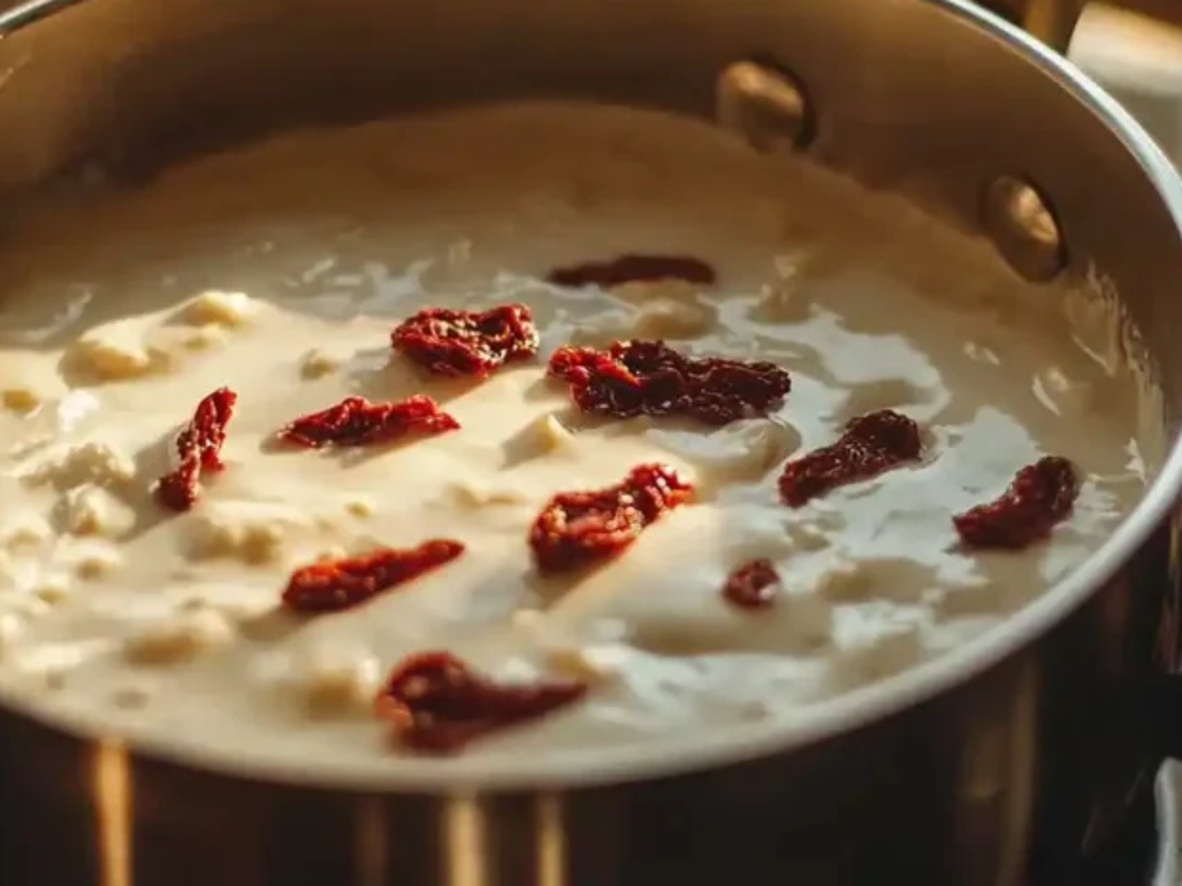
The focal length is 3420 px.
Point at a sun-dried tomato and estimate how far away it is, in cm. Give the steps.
Location: (668, 382)
Endpoints: (546, 370), (788, 393)
Span in the image = √((788 − 546)² + (393 − 370)²) = 243 px
True span ≈ 3.4 cm
Depth = focal length × true span / span in the image = 3420 × 3.4 / 243 = 47.9 cm
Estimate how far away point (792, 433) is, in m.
0.473
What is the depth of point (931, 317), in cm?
50.6
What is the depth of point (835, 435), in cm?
47.4
